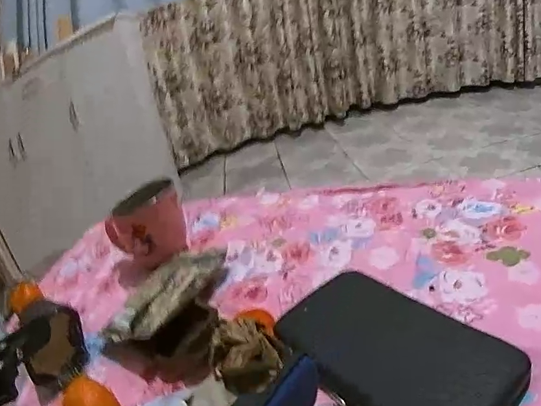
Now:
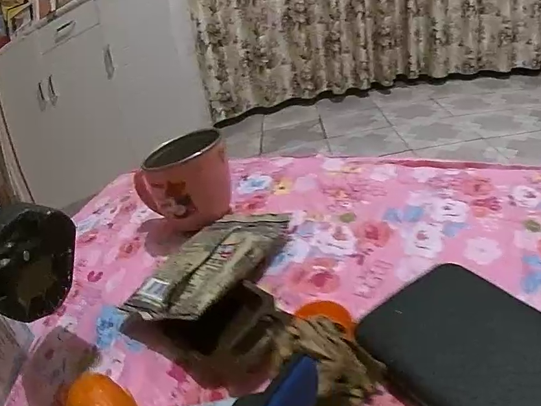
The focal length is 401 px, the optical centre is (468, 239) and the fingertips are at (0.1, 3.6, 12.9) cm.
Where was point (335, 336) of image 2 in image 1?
[255, 330]
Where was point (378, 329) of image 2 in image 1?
[291, 324]
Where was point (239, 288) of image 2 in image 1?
[190, 308]
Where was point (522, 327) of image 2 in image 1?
[404, 316]
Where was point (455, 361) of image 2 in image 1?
[346, 344]
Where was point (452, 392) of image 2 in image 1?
[342, 367]
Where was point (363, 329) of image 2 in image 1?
[280, 325]
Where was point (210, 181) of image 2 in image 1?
[168, 223]
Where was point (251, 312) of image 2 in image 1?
[201, 323]
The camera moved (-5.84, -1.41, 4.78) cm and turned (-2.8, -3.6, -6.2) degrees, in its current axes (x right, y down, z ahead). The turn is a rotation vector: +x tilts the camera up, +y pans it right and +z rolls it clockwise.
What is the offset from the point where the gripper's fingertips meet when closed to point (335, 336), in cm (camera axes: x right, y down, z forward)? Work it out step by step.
Same point in image 1: (255, 330)
Lens distortion: too large to triangulate
Depth by eye ≈ 17.2 cm
Right of the camera ≈ -6.1 cm
Down from the camera ≈ 4.5 cm
Offset = (right, down, depth) - fingertips = (-6.1, 4.5, 17.2) - (0.1, 3.6, 12.9) = (-6.2, 0.9, 4.3) cm
Is that point where the fingertips would close? no
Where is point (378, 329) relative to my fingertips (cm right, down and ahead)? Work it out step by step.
Same point in image 1: (291, 324)
Lens distortion: too large to triangulate
Depth by eye ≈ 19.8 cm
Right of the camera ≈ -4.6 cm
Down from the camera ≈ 4.6 cm
Offset = (right, down, depth) - fingertips = (-4.6, 4.6, 19.8) - (0.1, 3.6, 12.9) = (-4.7, 1.0, 6.9) cm
Is that point where the fingertips would close? no
